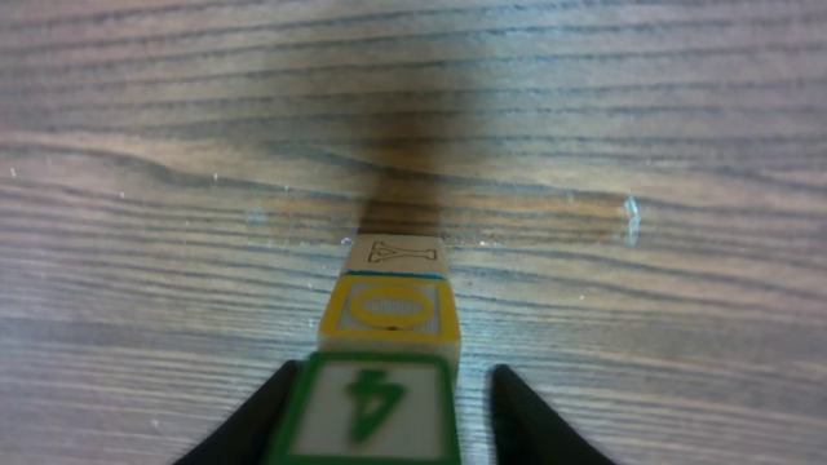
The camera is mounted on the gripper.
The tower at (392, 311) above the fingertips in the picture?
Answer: Yes.
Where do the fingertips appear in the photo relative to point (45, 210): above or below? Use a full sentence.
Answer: In the photo, the fingertips are below point (45, 210).
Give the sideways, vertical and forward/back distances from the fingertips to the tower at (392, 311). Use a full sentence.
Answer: My fingers reach the tower at (392, 311) once I move 0.4 centimetres to the left, 1.5 centimetres up and 0.8 centimetres forward.
